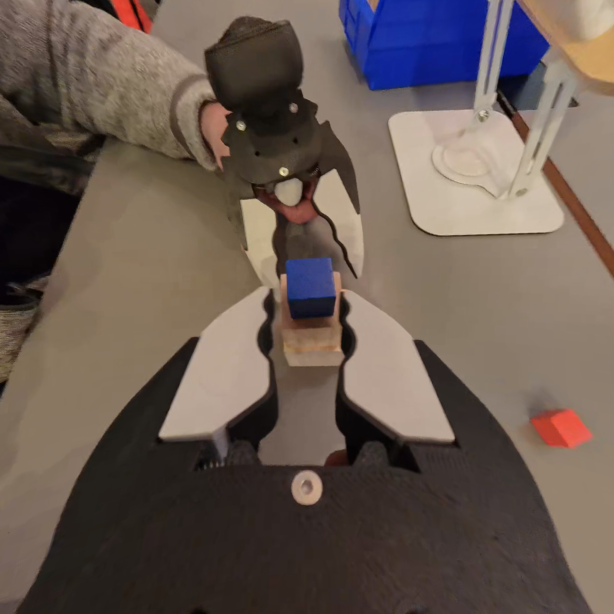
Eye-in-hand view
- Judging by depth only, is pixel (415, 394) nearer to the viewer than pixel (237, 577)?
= no
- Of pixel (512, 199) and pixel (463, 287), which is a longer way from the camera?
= pixel (512, 199)
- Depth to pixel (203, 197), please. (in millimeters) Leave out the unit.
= 320
